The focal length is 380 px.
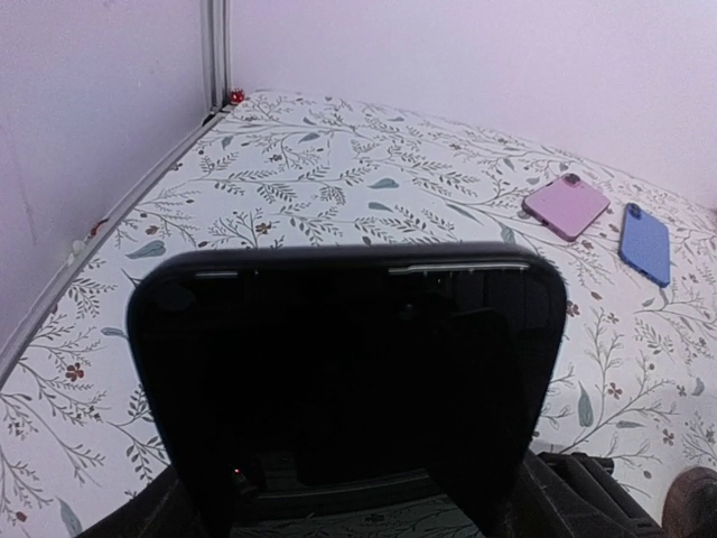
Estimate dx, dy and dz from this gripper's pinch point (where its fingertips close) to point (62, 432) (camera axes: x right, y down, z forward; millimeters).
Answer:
(-173, 47, 71)

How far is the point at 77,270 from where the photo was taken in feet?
0.836

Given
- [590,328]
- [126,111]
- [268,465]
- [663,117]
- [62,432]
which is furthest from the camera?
[663,117]

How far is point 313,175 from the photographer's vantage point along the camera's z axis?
36.9cm

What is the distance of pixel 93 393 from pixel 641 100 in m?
0.703

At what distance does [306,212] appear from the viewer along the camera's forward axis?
12.83 inches

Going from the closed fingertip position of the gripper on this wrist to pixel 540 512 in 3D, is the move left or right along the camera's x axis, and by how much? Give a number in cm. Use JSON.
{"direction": "right", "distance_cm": 3.8}

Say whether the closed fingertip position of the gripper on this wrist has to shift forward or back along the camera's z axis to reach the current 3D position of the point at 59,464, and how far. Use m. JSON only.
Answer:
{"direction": "forward", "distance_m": 0.057}

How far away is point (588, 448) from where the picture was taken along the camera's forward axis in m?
0.196

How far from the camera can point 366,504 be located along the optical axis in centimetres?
7.2

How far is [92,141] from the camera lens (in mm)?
314

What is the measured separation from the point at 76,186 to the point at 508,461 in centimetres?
40.8

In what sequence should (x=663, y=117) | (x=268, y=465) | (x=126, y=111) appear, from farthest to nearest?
1. (x=663, y=117)
2. (x=126, y=111)
3. (x=268, y=465)

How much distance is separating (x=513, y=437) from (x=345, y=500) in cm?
3.8

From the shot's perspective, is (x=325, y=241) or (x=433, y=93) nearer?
(x=325, y=241)

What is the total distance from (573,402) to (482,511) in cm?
18.7

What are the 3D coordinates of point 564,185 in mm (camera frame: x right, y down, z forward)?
(256, -95, 414)

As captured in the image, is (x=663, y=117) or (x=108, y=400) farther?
(x=663, y=117)

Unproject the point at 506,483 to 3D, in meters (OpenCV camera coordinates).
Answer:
(0.037, 0.053, 0.077)

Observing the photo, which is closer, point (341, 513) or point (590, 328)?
point (341, 513)

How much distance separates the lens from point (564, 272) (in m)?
0.311

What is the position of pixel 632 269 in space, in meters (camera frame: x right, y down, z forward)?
(0.291, 0.006, 0.329)

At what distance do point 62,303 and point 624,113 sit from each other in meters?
0.700

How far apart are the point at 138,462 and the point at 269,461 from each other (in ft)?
0.518

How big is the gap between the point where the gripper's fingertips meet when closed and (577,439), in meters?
0.189

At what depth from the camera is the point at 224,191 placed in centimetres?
33.6

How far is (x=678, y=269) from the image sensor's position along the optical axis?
34.3 centimetres
